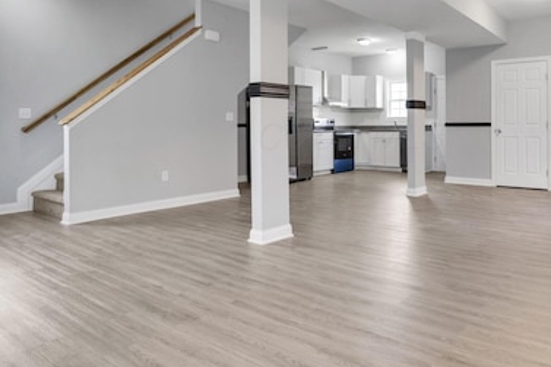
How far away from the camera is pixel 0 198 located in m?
5.95

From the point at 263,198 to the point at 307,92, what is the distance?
4797 mm

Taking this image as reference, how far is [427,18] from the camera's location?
5.23 metres

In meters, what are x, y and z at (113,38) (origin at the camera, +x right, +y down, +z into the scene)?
(-2.15, -1.98, 6.55)

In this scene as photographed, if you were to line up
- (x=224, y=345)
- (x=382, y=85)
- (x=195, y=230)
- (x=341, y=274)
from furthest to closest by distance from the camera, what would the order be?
(x=382, y=85) → (x=195, y=230) → (x=341, y=274) → (x=224, y=345)

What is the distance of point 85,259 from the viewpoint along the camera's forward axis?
390cm

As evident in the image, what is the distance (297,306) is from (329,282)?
0.41 metres

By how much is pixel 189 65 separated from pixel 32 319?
399 centimetres

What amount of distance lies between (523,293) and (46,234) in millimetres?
4182

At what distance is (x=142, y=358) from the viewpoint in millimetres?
2243

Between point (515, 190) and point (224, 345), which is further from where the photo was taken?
point (515, 190)

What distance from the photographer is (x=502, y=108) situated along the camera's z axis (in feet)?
22.4

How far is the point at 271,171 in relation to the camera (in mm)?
4156

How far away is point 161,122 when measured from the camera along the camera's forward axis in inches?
232

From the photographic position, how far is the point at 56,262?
152 inches

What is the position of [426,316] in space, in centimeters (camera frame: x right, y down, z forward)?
(80, 70, 244)

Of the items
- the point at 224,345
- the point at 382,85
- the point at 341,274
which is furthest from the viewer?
the point at 382,85

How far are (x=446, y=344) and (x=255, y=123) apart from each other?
2.46 metres

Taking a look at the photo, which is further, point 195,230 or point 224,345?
point 195,230

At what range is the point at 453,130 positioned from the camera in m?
7.43

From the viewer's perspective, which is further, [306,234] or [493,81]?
[493,81]

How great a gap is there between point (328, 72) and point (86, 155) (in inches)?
232

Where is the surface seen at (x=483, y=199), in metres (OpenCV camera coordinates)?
(2.76, 0.22, 5.88)
